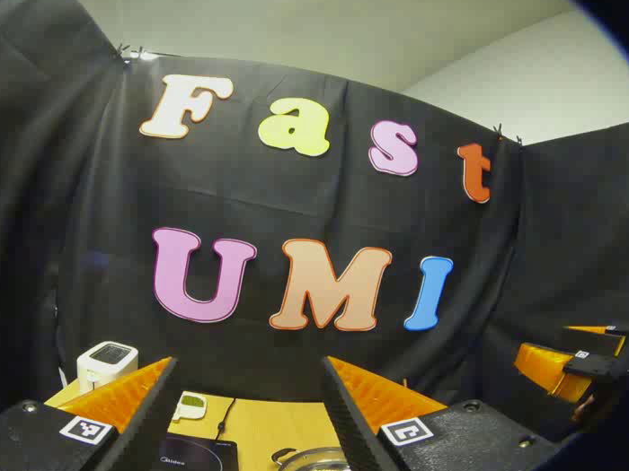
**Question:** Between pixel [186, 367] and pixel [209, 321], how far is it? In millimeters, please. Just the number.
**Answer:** 196

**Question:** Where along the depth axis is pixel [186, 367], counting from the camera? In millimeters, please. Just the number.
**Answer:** 721

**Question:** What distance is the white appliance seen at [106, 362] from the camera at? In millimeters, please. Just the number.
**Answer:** 507

